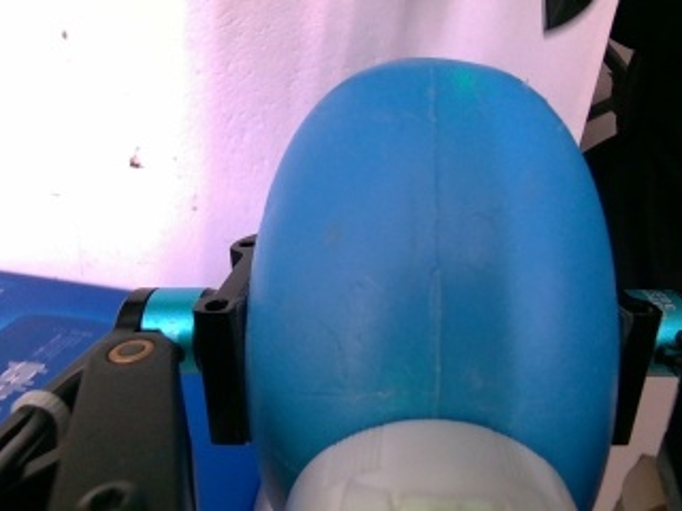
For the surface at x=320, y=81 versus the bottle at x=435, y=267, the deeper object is the surface at x=320, y=81.
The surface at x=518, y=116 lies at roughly three inches from the camera.
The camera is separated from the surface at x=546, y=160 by three inches.
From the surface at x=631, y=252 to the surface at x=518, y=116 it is thirteen inches.
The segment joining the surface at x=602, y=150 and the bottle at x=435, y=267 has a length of fifteen inches.
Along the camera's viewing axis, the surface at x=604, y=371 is three inches out.
